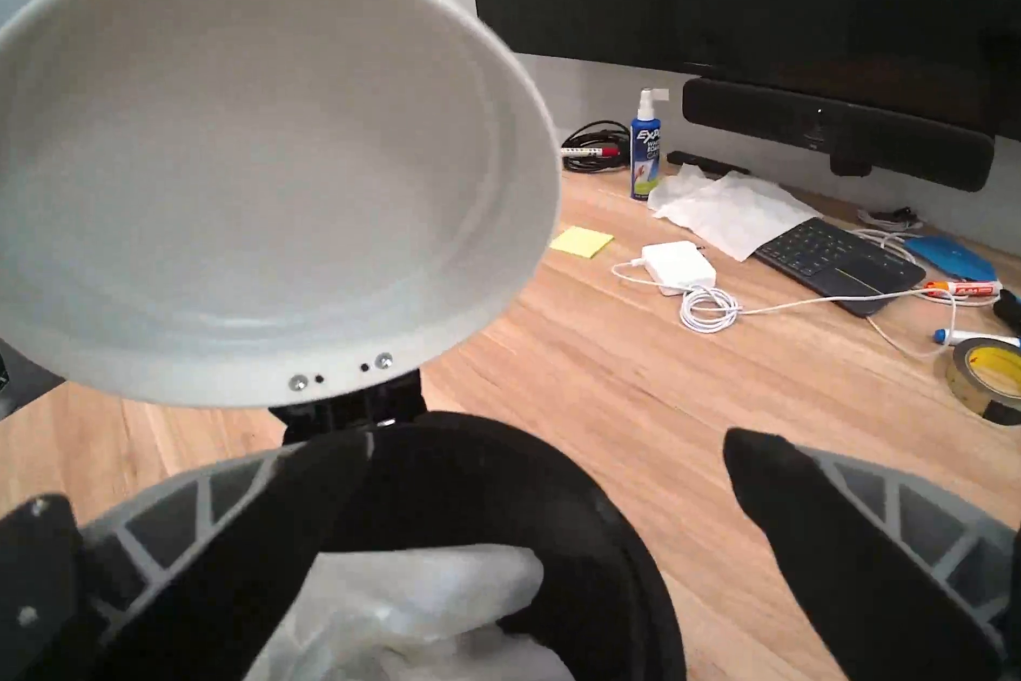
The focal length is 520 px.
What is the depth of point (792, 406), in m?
0.51
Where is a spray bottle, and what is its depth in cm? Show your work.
Position in the image: (645, 146)
Edge pixels: (639, 200), (651, 89)
Size in the image = √((651 - 639)² + (200 - 89)²) = 112 px
Physical size ≈ 18.7 cm
Depth = focal length × physical size / size in the image = 520 × 18.7 / 112 = 86.8 cm
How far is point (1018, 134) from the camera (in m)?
0.53
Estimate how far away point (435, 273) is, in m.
0.22
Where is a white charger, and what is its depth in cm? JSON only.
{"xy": [679, 265], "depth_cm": 69.8}
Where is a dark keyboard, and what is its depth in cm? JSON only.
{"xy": [834, 260], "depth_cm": 68.5}
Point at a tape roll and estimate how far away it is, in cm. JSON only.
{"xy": [998, 377], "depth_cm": 48.5}
